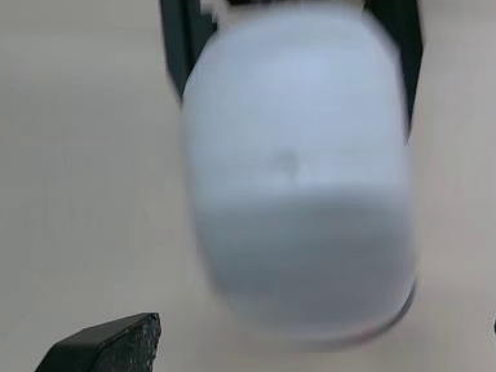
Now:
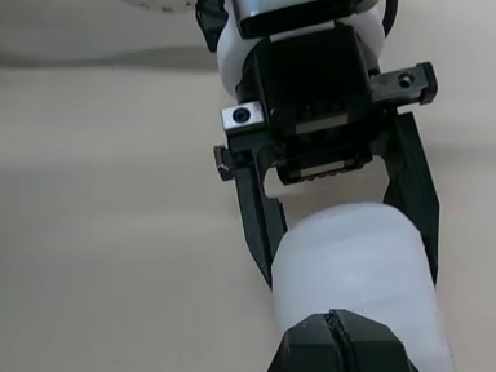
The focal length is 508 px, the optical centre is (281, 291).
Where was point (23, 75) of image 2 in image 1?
out of view
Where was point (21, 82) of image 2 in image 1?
out of view
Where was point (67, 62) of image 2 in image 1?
out of view
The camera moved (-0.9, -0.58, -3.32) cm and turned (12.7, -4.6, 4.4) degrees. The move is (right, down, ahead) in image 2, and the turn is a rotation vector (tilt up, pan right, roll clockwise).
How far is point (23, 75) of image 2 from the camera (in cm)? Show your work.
Same point in image 1: out of view, so can't triangulate
Estimated depth ~ 26.8 cm
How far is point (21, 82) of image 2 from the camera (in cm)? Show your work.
Same point in image 1: out of view, so can't triangulate
Estimated depth ~ 26.7 cm
